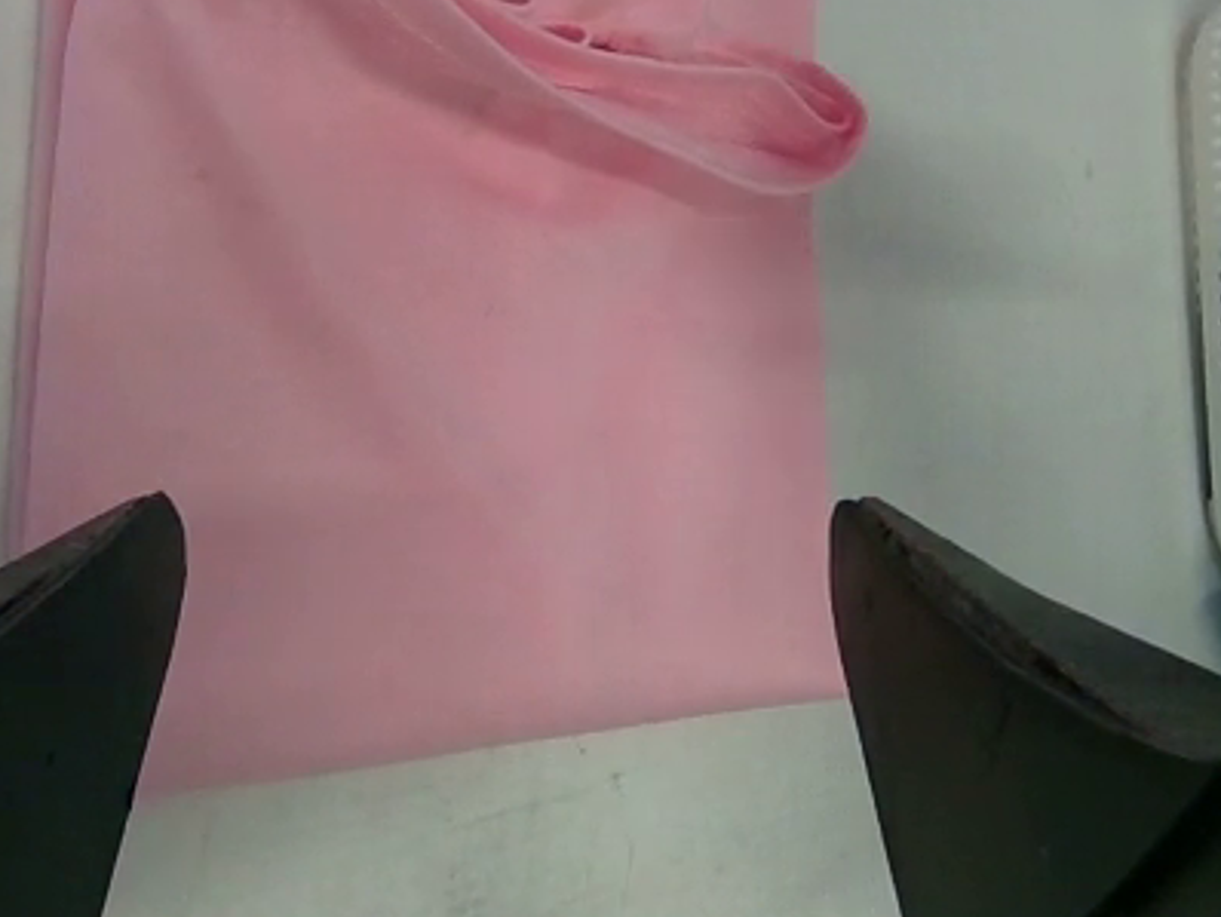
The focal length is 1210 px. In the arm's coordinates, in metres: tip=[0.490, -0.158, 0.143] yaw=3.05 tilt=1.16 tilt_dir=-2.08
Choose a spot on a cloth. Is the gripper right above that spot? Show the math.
Cloth: pixel (449, 130)
Spot straight below the gripper: (114, 512)
Offset right in the picture ≈ 0.078 m
Offset up in the picture ≈ 0.095 m
Picture right, in the arm's axes = (cos(yaw), sin(yaw)) = (cos(3.05), sin(3.05)) = (-0.996, 0.091)
Picture up, in the arm's axes = (-sin(yaw), cos(yaw)) = (-0.091, -0.996)
Move = offset right × picture right + offset up × picture up = 0.078 × (-0.996, 0.091) + 0.095 × (-0.091, -0.996) = (-0.086, -0.088) m
New position = tip + move = (0.490, -0.158) + (-0.086, -0.088) = (0.404, -0.246) m
Distance to move = √((-0.086)² + (-0.088)²) = 0.123 m
Lined up (within 0.02 m)? 0.123 ≥ 0.02, so no
